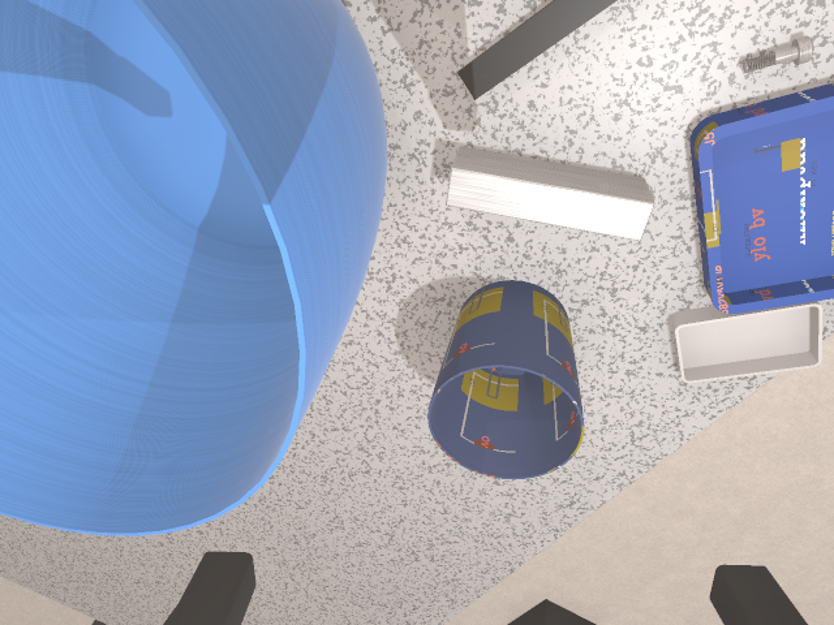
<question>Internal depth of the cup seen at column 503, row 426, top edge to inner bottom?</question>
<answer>88 millimetres</answer>
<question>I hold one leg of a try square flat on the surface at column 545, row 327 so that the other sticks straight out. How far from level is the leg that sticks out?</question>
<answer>3°</answer>
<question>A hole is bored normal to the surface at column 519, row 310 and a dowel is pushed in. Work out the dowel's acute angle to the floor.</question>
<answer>3°</answer>
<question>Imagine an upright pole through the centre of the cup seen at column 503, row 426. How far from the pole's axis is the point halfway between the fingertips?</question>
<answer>109 millimetres</answer>
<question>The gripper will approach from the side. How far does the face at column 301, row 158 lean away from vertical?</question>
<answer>0°</answer>
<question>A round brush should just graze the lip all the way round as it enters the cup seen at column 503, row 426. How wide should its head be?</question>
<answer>80 millimetres</answer>
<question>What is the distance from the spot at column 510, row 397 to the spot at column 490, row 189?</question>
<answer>149 millimetres</answer>
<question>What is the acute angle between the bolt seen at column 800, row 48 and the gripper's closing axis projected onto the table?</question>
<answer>19°</answer>
